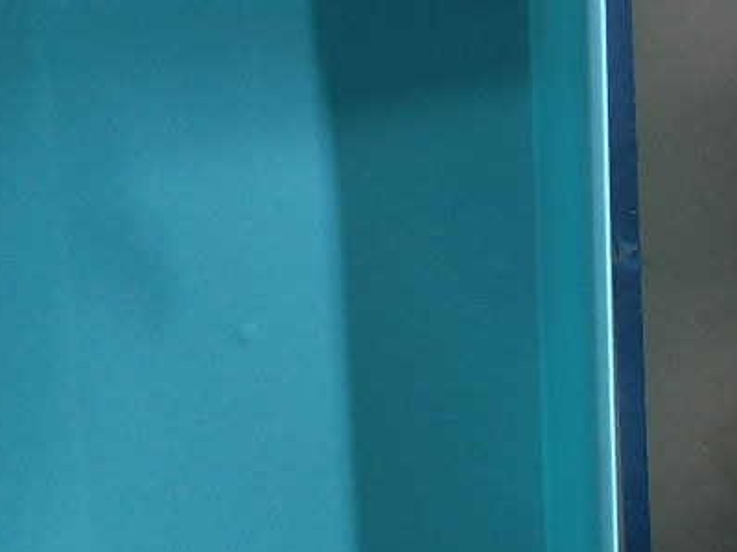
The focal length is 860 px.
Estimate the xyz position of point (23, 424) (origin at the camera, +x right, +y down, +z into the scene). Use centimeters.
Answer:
(-13.3, 5.8, 34.1)

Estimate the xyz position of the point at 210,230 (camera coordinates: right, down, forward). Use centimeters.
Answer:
(-5.8, -1.7, 32.5)

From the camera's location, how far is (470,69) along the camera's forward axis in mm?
308

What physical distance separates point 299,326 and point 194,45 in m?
0.110

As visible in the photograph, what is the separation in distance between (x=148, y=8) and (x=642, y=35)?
178 millimetres

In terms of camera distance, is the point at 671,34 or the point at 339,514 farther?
the point at 339,514

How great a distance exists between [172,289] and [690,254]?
19.2 centimetres

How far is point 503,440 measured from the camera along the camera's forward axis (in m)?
0.317

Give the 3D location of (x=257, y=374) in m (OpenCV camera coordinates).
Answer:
(-0.042, 0.037, 0.327)

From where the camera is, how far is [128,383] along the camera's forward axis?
334mm

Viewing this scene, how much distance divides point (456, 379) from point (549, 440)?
0.135 feet

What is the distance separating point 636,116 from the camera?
0.993 feet

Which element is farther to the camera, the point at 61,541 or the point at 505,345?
the point at 61,541

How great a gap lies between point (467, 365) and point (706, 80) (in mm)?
134

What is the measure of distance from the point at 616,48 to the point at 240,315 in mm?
168

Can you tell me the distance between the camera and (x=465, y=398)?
0.318 meters

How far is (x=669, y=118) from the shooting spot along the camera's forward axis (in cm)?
30.1

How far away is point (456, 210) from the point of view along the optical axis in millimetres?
313

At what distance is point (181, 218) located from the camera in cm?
32.6

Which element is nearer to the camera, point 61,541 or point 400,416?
point 400,416

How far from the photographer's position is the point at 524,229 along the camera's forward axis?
12.22 inches
